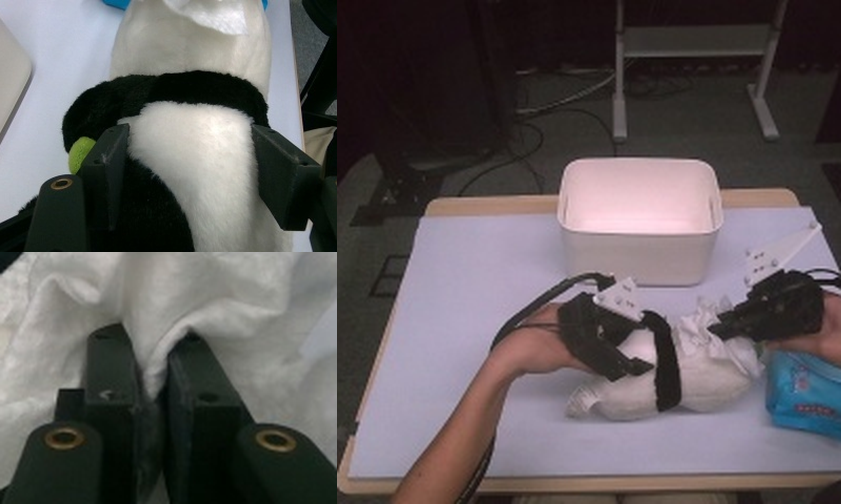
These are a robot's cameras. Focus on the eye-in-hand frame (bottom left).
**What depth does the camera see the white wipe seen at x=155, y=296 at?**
94 mm

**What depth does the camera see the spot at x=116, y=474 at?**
77 mm

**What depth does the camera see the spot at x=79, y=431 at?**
70 mm

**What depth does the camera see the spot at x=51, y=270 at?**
95 mm

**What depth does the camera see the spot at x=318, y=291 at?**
116 mm

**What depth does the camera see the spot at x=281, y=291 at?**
100 mm

